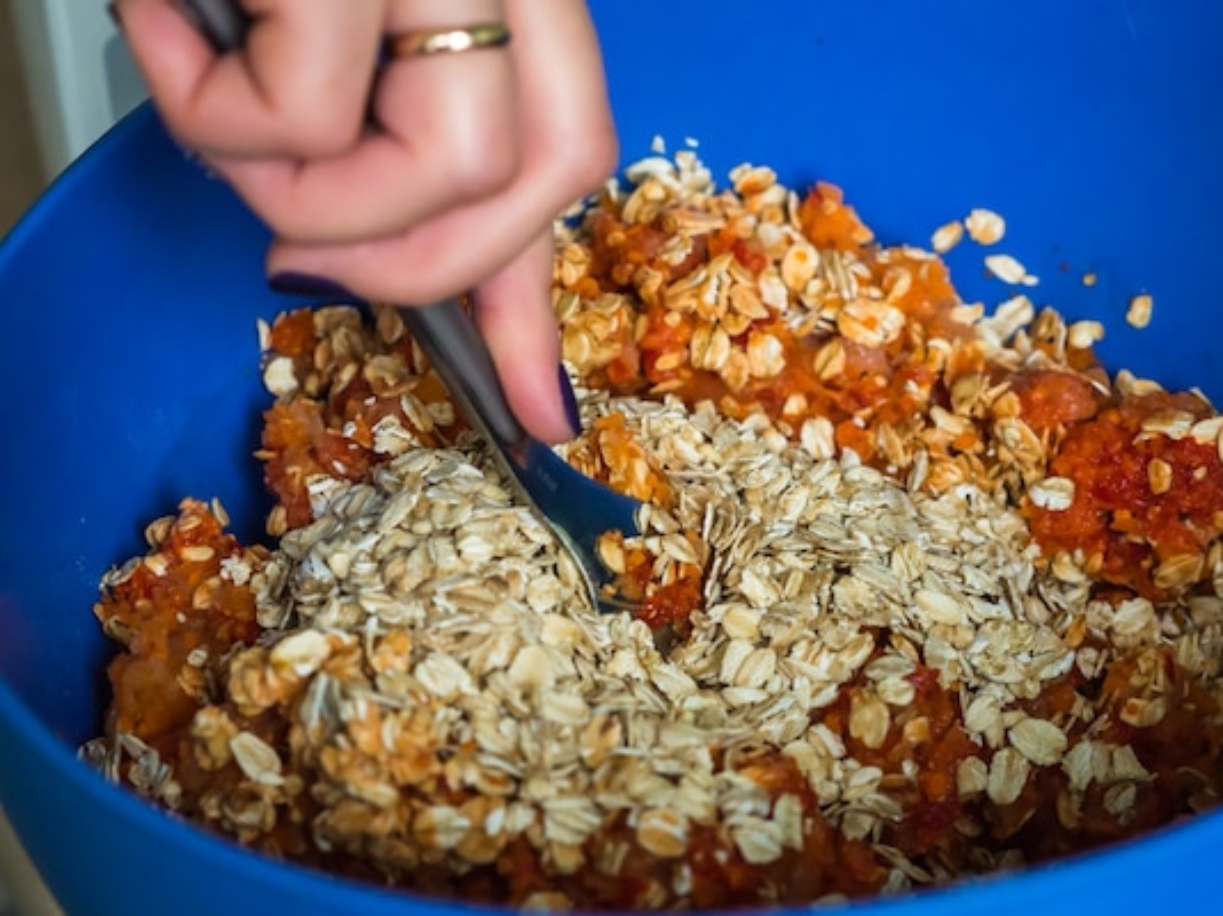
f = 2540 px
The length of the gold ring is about 2 centimetres.
